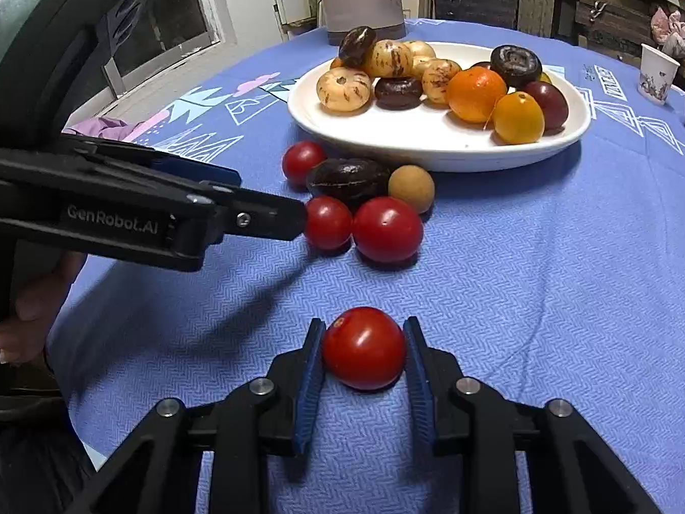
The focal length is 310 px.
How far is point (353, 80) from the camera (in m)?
0.23
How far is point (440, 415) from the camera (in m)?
0.07
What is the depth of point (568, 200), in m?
0.16
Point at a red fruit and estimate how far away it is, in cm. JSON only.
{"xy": [362, 346], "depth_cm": 10.3}
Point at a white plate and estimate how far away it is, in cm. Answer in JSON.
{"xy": [427, 136], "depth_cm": 21.3}
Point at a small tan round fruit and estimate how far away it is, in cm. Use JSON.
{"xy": [343, 90], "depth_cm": 23.0}
